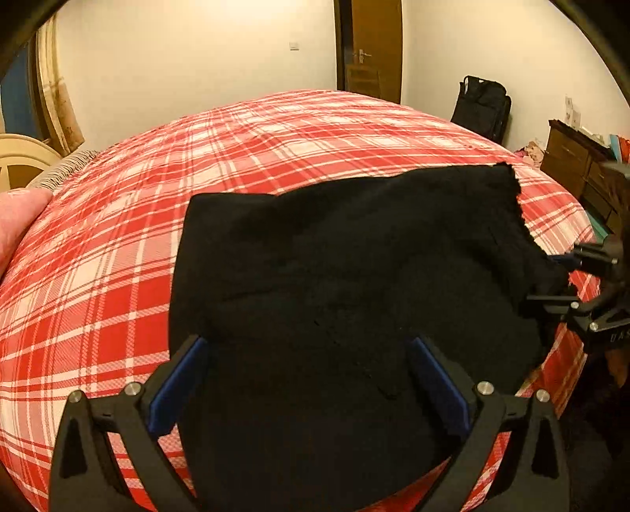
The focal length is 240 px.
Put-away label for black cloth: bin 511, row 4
Input: Please tell me the depth of the folded pants located at <347, 299> as seen from the camera. In m, please.
Output: Approximately 0.12 metres.
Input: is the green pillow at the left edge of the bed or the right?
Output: Left edge, but it's pink, not green.
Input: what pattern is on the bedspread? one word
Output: Plaid
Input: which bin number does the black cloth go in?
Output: Bin 511
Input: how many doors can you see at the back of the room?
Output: There is one door.
